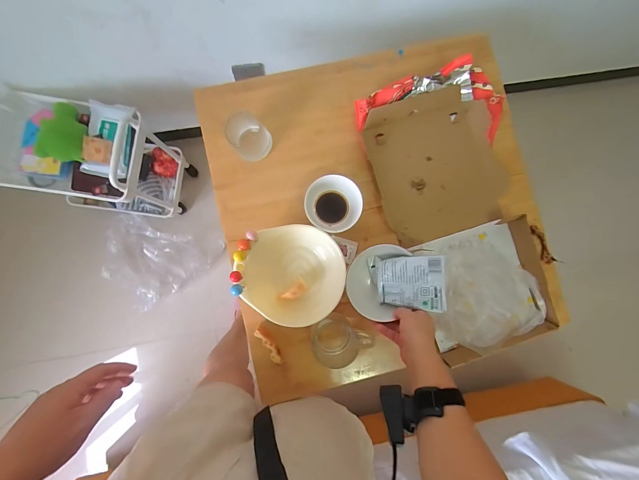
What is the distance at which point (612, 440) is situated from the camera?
70.8 centimetres

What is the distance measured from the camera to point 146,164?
3.407ft

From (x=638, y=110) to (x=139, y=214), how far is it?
2275 millimetres

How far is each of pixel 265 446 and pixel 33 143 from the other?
0.889 m

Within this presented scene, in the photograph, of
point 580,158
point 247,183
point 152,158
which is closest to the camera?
point 247,183

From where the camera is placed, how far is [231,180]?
0.630m

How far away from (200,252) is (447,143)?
926 millimetres

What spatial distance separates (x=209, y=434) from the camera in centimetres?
46.3

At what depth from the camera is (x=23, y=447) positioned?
0.254m

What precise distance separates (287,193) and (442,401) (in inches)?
17.93

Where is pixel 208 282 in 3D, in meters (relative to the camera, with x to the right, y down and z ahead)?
(-0.444, 0.168, 1.183)

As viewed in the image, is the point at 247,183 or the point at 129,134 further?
the point at 129,134

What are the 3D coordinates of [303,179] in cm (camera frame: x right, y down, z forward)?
(-3.4, -13.0, 63.9)

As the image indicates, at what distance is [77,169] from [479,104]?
1.014m

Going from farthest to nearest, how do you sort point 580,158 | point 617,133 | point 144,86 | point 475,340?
1. point 580,158
2. point 617,133
3. point 144,86
4. point 475,340

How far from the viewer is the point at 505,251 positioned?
0.636 metres

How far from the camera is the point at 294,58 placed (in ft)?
2.947

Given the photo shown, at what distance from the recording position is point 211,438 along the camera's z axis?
1.500ft

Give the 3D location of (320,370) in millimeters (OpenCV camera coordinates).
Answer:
(2, 259, 590)

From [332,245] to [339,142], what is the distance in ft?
0.759

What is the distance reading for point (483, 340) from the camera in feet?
1.788

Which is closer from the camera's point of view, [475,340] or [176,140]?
[475,340]

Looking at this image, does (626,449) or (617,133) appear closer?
(626,449)
